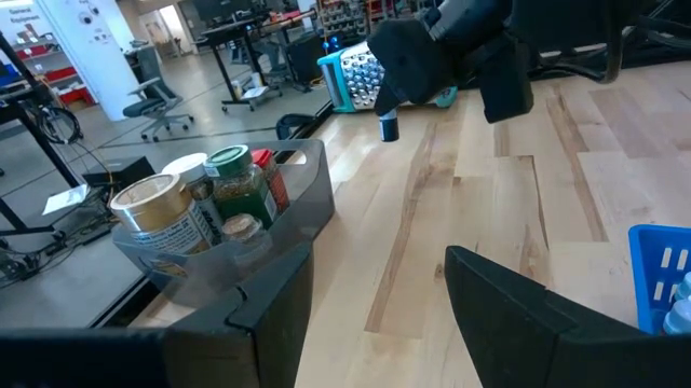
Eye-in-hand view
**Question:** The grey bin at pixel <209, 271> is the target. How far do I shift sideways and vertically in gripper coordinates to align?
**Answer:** It's 120 millimeters left and 93 millimeters down.

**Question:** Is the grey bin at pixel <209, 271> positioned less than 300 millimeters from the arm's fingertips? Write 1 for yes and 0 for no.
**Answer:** 1

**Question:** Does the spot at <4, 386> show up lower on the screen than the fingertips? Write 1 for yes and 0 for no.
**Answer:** 1.

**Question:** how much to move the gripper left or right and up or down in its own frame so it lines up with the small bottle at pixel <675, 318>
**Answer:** You'd move 157 millimeters right and 63 millimeters down.

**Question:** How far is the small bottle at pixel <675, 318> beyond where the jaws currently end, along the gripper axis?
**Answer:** About 50 millimeters.

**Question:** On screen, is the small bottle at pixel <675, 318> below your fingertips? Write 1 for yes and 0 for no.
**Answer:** 1.

